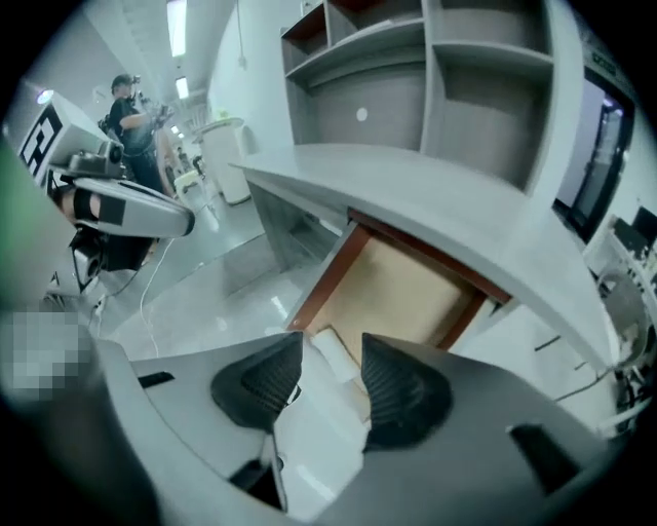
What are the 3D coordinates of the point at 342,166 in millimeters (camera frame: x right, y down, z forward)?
(11, -117, 176)

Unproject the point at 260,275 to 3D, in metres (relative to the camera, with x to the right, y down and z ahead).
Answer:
(-0.466, 0.098, 0.927)

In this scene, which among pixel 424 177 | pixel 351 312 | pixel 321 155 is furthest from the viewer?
pixel 321 155

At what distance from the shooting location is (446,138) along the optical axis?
0.929ft

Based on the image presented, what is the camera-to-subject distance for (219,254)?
28.77 inches

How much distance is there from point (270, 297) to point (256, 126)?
1393 mm

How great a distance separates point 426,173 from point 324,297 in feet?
0.742

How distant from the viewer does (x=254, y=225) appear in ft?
2.933

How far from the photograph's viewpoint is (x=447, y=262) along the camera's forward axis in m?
0.112

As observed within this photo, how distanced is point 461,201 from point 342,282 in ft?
0.616

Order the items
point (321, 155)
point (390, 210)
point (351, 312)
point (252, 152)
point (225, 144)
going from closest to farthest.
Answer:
point (390, 210) < point (351, 312) < point (321, 155) < point (225, 144) < point (252, 152)

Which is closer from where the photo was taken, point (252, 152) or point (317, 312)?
point (317, 312)

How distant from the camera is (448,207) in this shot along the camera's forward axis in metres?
0.088

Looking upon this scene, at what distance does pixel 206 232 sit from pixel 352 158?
3.874 feet

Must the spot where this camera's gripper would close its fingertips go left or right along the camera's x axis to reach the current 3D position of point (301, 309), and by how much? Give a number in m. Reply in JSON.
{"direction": "left", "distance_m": 0.043}

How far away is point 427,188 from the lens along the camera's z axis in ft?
0.373

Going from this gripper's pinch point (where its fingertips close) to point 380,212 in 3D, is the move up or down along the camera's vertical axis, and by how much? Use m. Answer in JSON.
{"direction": "up", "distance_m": 0.086}

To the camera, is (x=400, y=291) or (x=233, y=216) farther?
(x=233, y=216)

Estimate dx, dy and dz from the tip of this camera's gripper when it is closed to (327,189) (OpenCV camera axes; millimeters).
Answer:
(2, -115, 22)

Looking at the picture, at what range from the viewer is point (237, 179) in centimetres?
113.6

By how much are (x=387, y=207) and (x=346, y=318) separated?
0.185 meters

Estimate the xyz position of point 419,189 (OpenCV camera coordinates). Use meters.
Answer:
(0.071, -0.058, 0.112)

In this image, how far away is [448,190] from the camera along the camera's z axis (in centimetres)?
11.2

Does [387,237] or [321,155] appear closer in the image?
[387,237]

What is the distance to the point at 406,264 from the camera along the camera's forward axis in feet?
0.635

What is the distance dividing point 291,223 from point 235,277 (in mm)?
467

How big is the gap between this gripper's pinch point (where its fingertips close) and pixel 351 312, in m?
0.127
